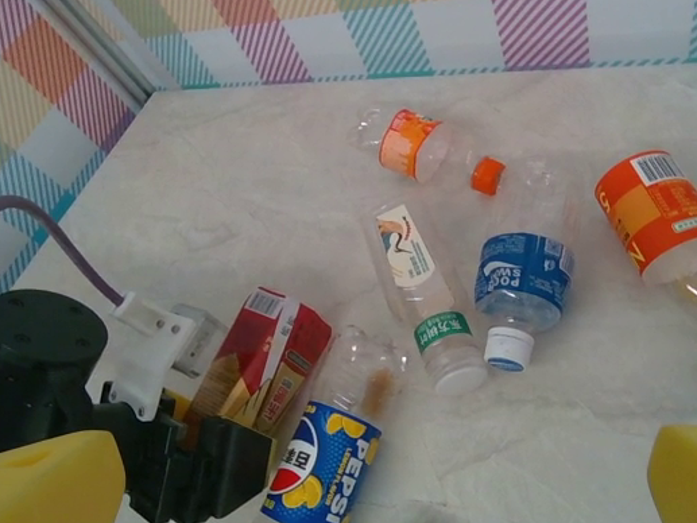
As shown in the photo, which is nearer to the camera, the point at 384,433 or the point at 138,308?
the point at 138,308

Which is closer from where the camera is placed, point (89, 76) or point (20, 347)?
point (20, 347)

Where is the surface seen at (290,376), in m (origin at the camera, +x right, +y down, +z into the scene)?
(-0.044, 0.088, 0.407)

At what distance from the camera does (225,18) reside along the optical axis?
2.213 feet

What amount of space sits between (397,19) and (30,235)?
0.594 meters

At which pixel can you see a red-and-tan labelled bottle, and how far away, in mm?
(263,360), 397 mm

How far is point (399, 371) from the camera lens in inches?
16.38

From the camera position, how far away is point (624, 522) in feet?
0.997

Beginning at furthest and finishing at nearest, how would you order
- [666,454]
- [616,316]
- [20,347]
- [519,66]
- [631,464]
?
[519,66], [616,316], [631,464], [20,347], [666,454]

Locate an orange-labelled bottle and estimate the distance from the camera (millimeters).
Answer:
(409, 143), 475 millimeters

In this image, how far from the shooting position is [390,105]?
59.4 cm

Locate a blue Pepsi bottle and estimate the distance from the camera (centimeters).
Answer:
(314, 464), 34.0 centimeters

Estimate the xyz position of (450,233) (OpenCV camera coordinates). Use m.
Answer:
(0.091, -0.025, 0.466)

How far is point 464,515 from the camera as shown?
0.342m

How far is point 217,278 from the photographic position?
55.7 centimetres

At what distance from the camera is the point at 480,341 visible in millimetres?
398

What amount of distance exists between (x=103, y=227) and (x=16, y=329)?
1.534 ft

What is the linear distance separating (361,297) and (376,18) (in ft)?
1.058

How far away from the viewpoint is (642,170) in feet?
1.151

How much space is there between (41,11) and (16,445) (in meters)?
0.708
